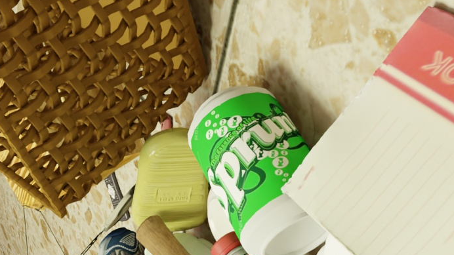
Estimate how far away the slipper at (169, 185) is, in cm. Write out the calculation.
Edges: (171, 128), (172, 231)
Physical size parallel to the image plane: about 11.8 cm
Size in the image = sqrt((172 - 171)^2 + (231 - 128)^2) = 103 px
Focal length: about 600 px
Distance = focal length * physical size / size in the image = 600 * 11.8 / 103 = 68.7 cm
